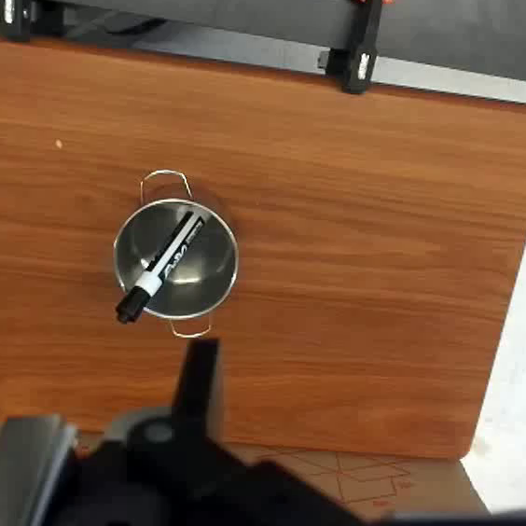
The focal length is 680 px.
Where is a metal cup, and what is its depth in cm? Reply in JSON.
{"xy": [206, 272], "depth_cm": 54.9}
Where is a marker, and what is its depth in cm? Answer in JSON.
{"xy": [168, 259], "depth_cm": 49.6}
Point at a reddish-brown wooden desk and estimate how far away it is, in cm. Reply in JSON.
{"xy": [365, 251], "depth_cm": 59.1}
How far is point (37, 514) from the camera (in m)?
0.09
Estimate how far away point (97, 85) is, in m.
0.53
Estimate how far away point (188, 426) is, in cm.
11.7
